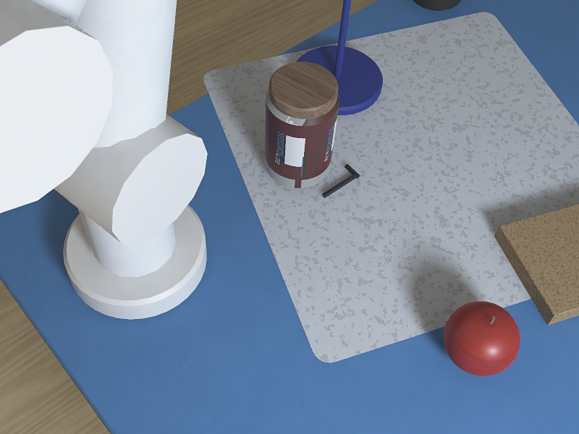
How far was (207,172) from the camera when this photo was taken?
82.3 centimetres

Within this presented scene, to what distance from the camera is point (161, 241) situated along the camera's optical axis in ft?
2.24

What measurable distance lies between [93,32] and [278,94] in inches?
10.27

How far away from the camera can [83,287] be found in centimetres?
69.5

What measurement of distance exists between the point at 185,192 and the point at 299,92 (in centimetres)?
17.1

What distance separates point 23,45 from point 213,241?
452mm

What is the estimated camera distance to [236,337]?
27.90 inches

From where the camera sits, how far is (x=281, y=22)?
1.92m

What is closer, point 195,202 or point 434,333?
point 434,333

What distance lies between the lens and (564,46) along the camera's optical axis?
0.97m

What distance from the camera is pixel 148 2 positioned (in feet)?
1.58

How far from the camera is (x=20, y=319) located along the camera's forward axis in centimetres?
140.0

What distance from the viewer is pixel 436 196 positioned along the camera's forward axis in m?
0.82

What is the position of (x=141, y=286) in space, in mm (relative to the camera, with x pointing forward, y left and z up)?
(697, 142, -66)

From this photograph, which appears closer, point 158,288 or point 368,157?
point 158,288

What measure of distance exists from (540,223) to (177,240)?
1.255 feet

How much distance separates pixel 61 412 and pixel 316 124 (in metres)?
0.84

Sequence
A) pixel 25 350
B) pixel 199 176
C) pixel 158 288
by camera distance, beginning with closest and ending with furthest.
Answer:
pixel 199 176 → pixel 158 288 → pixel 25 350

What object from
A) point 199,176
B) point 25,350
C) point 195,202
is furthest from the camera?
point 25,350

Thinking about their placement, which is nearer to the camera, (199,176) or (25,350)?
(199,176)

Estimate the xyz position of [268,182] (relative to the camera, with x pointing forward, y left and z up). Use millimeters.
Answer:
(818, 23, 39)

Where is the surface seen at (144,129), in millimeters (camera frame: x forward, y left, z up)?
(558, 111, 67)

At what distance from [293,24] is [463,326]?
1.41 metres
